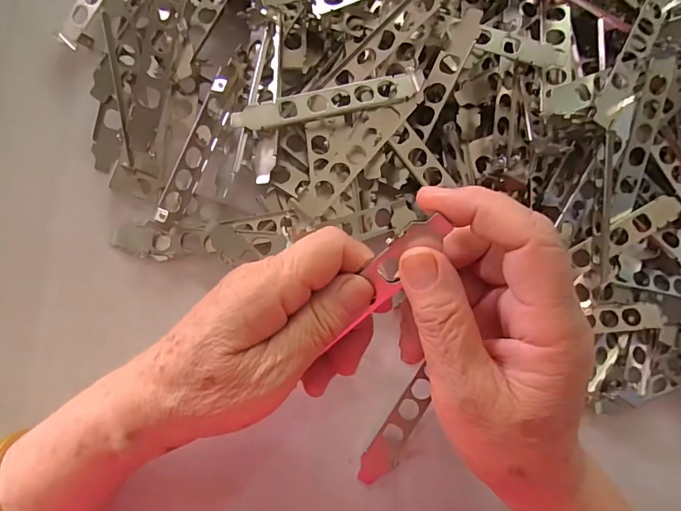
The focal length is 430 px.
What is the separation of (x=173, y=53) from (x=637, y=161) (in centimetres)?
32.3

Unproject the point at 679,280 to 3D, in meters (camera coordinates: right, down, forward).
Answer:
(0.244, 0.018, 0.326)

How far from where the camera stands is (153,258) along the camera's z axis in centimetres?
27.6

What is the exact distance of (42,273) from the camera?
0.26 m

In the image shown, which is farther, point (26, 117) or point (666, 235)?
point (666, 235)

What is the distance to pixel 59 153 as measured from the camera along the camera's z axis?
0.27 meters

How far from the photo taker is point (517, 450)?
185mm

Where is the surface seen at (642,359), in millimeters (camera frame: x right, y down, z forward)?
(211, 73, 314)

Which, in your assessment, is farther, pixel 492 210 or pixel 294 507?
pixel 294 507

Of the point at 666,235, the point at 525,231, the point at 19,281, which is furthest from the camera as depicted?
the point at 666,235

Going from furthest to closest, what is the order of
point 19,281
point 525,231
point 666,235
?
point 666,235
point 19,281
point 525,231

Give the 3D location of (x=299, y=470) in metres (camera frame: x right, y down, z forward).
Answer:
(-0.027, 0.137, 0.273)

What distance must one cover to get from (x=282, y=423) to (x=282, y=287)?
0.13 meters

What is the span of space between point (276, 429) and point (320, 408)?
31mm

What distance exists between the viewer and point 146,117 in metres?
0.27

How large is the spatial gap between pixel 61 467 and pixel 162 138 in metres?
0.20

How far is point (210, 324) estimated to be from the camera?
0.593ft

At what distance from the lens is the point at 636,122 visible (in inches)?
11.99

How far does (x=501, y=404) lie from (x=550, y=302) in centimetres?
4.7

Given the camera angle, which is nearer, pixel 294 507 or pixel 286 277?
pixel 286 277

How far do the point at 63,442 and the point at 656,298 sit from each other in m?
0.39

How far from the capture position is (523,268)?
17.4 centimetres

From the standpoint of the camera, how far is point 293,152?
291 mm
